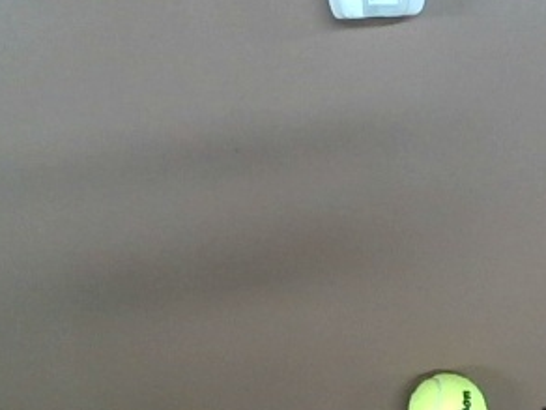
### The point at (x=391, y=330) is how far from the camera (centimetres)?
Approx. 64.1 centimetres

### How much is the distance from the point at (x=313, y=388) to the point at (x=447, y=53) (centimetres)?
Approx. 32.2 centimetres

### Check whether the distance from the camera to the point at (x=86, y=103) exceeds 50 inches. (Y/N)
N

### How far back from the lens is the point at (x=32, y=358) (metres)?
Approx. 0.705 metres

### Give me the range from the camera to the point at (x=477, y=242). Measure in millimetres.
Approx. 607 millimetres

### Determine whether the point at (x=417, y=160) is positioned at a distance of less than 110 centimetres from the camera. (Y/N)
Y

